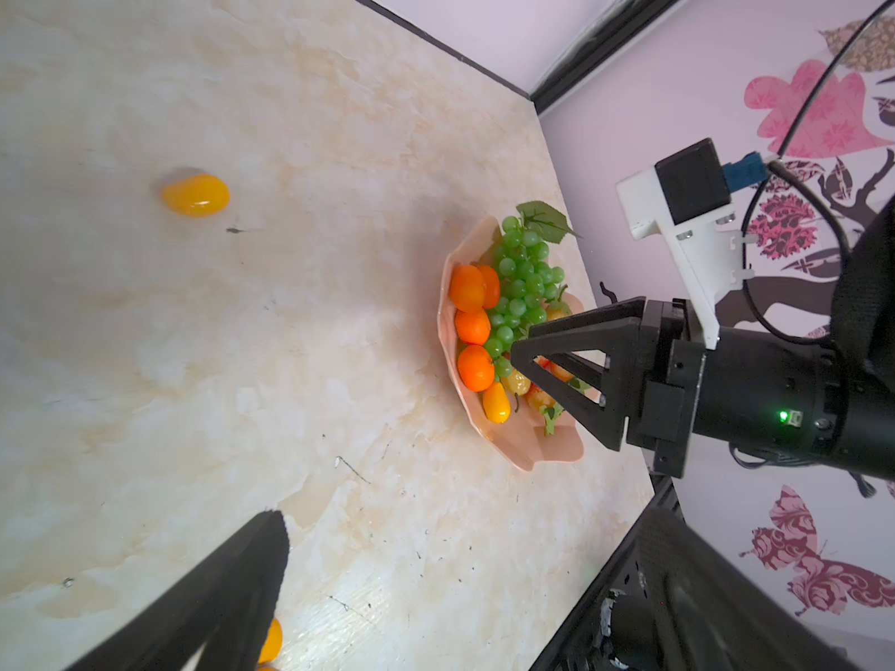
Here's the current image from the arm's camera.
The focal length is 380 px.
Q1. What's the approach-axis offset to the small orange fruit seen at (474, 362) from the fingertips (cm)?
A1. Approx. 24.6 cm

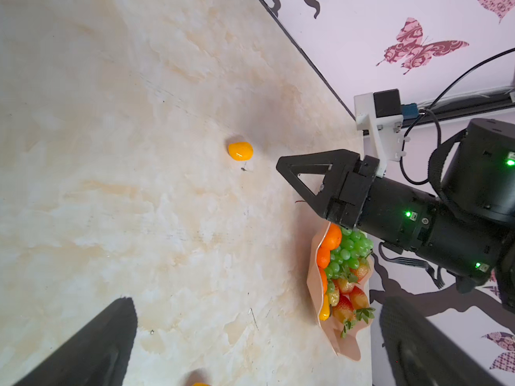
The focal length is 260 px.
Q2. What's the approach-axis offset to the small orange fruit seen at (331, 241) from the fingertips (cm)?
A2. Approx. 27.8 cm

